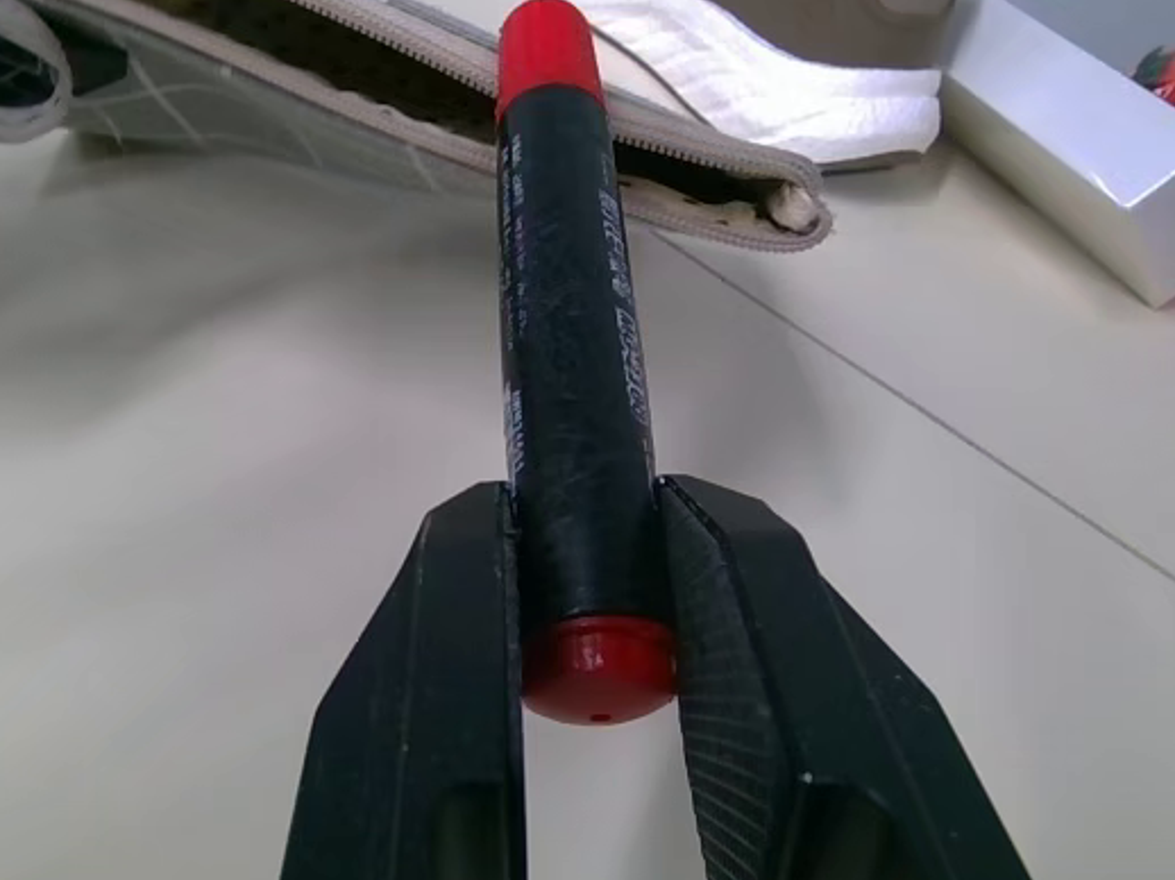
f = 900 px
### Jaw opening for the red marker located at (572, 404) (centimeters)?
1.7 centimeters

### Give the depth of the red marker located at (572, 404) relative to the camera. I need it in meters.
0.102 meters

